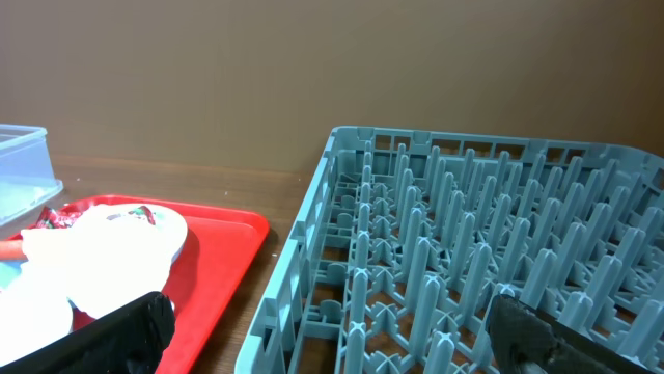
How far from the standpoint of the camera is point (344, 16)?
20.09 inches

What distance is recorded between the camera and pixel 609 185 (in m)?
0.539

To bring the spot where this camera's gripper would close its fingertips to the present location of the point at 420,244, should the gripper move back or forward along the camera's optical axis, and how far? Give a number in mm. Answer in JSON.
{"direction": "forward", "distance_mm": 199}

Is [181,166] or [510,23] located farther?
[181,166]

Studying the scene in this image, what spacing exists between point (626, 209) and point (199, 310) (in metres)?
0.591

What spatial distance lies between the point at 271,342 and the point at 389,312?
128 mm

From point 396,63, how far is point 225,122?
0.316 meters

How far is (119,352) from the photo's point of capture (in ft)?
0.239

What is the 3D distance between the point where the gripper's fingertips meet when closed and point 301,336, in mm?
220

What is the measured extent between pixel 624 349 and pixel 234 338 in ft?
1.070

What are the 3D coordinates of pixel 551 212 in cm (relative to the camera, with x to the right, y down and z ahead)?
(24.3, 2.9, 36.4)

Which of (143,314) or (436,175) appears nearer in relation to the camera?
(143,314)

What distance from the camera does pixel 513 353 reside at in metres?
0.083

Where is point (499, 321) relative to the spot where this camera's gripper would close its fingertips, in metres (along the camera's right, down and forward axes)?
(0.046, 0.001, -0.006)

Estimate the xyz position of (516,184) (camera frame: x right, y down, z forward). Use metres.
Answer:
(0.275, -0.003, 0.490)

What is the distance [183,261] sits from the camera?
395 mm

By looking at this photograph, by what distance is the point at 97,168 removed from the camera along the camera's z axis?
0.632m

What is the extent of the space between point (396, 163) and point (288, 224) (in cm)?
20.9

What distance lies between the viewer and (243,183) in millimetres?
598

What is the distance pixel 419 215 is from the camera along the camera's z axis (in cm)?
34.1

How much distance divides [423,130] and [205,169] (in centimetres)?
40.9

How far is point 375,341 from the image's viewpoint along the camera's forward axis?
0.981ft

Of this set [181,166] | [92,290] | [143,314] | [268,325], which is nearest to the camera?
[143,314]

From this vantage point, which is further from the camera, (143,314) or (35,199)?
(35,199)

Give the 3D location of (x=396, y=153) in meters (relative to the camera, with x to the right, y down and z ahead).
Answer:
(0.119, -0.057, 0.587)

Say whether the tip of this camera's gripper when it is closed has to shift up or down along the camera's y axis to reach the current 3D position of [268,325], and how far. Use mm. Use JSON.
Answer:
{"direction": "down", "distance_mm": 52}

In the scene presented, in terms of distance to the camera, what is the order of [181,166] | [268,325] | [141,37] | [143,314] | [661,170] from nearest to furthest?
1. [143,314]
2. [268,325]
3. [661,170]
4. [141,37]
5. [181,166]
